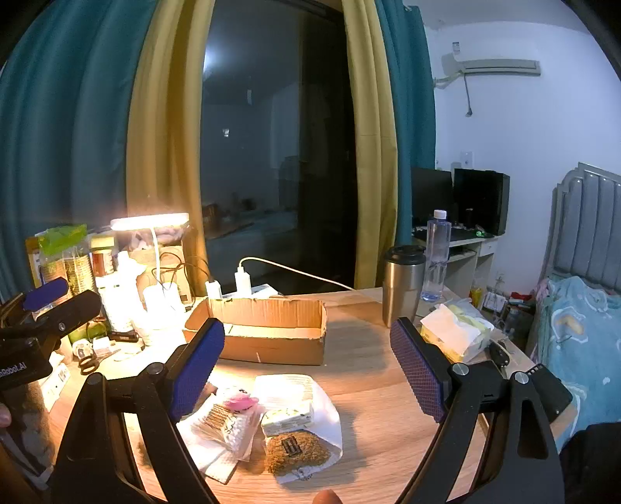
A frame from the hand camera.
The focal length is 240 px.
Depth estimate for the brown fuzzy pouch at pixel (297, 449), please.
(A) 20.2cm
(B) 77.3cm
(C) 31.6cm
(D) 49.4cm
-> (A)
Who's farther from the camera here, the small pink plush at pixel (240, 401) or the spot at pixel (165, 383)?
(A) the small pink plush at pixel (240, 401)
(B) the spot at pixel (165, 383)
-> (A)
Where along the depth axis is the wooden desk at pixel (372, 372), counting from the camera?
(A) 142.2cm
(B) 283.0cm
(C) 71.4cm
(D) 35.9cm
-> (D)
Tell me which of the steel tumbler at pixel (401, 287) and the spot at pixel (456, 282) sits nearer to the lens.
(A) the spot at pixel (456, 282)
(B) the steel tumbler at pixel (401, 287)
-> (B)
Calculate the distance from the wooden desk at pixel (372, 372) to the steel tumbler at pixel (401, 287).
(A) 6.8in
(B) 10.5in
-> (A)
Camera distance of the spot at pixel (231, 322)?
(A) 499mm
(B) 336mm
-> (A)
